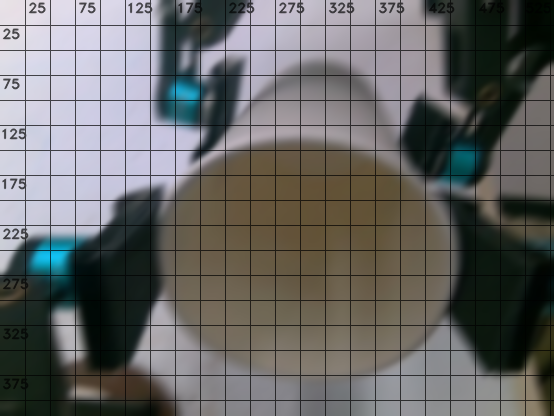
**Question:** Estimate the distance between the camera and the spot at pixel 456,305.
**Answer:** ~8.5 cm

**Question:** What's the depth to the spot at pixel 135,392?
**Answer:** ~18.7 cm

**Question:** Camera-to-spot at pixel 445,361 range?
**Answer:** ~18.7 cm

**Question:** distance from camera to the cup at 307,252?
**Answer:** ~11.3 cm

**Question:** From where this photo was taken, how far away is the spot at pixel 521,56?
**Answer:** ~12.8 cm

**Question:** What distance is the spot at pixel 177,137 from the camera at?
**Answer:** ~27.4 cm

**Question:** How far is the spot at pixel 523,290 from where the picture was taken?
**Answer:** ~6.8 cm

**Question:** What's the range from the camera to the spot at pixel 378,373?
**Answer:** ~18.8 cm

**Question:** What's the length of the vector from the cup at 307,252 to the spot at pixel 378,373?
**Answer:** ~10.9 cm

